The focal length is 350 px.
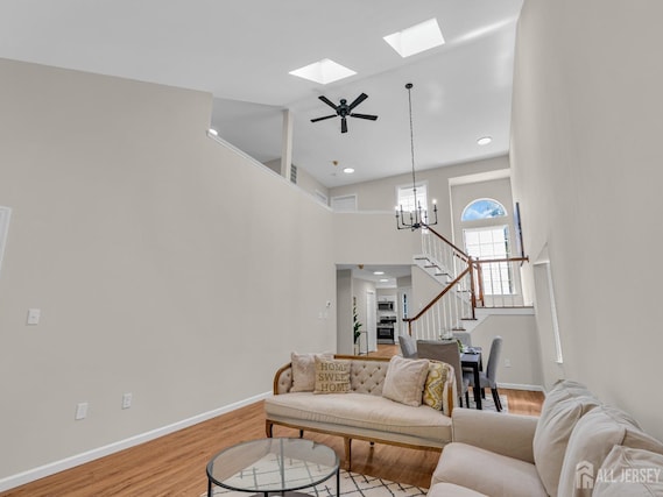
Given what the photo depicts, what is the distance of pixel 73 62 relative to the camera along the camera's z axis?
3.16m

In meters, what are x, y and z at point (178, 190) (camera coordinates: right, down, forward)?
(-1.85, -0.70, 4.21)

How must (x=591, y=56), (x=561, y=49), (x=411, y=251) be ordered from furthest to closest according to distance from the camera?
(x=411, y=251) → (x=561, y=49) → (x=591, y=56)

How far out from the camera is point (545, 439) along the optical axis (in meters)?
1.76

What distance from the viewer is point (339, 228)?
7937 mm

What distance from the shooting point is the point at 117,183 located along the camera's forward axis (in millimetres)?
3542

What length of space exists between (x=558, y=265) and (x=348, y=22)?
11.2 feet

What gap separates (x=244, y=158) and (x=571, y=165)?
4.21 meters

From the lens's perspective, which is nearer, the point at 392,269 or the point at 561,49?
the point at 561,49

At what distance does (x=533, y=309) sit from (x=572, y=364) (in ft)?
9.64

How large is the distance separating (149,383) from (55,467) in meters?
0.99

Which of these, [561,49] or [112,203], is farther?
[112,203]

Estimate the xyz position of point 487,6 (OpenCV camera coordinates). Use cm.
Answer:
(182, -283, 412)

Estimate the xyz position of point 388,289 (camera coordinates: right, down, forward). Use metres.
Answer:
(2.37, 1.70, 14.66)

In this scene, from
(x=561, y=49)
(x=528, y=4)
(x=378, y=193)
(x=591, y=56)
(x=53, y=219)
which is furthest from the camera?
(x=378, y=193)

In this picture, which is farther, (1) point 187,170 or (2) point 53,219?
(1) point 187,170

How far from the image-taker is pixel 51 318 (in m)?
2.95

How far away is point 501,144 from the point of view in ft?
25.6

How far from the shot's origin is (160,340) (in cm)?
386

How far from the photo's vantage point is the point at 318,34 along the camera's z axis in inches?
160

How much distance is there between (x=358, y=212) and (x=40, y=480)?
6.56m

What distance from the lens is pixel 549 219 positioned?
11.8 feet

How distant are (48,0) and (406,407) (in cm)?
418
